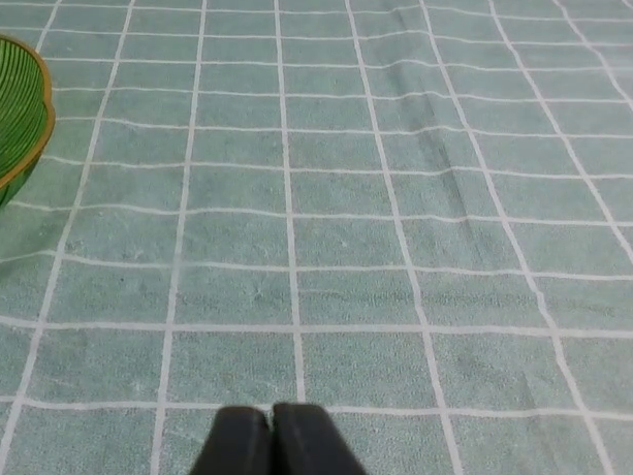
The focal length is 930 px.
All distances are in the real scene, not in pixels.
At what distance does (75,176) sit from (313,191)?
11.1 cm

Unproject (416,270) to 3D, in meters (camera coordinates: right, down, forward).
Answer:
(0.041, 0.013, 0.390)

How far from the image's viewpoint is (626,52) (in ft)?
1.925

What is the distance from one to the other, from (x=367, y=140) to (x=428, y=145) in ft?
0.100

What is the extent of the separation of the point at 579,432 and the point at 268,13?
1.227 ft

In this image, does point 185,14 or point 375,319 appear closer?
point 375,319

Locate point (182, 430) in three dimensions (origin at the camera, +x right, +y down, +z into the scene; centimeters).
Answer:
(-4.4, 6.4, 30.7)

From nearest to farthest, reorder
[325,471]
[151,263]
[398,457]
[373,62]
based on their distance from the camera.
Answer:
[325,471] → [398,457] → [151,263] → [373,62]

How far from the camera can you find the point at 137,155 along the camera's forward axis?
45.0cm

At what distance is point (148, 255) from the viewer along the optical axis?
384 mm

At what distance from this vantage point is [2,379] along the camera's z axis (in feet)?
1.044

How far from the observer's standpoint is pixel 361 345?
0.348 m

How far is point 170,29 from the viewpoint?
1.900 feet

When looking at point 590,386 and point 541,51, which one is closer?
point 590,386

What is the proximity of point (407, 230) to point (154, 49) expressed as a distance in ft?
0.738

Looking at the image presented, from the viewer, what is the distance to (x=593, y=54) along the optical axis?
581 millimetres

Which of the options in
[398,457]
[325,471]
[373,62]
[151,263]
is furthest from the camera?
[373,62]

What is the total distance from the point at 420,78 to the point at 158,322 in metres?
0.255

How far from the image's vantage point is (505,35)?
1.963ft

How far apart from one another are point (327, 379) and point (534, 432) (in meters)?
0.071

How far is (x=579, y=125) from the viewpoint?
504 mm

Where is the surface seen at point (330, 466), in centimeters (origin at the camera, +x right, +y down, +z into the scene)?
(0.1, 2.4, 9.8)

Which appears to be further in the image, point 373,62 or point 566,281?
point 373,62
